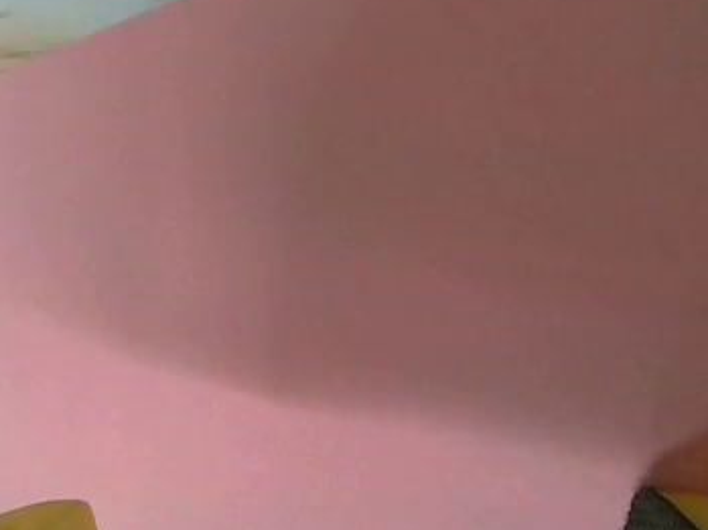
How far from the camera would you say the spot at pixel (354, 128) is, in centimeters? 9.1 centimeters.
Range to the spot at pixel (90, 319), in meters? 0.116 meters.
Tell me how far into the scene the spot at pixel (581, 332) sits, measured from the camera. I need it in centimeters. The spot at pixel (581, 332) sits about 8.9 centimeters away.
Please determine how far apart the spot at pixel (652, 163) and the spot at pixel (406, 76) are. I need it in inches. Around 1.1 inches, point to point.
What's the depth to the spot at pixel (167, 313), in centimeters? Somewhere near 11.0 centimeters.
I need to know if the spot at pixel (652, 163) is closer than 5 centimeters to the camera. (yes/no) no
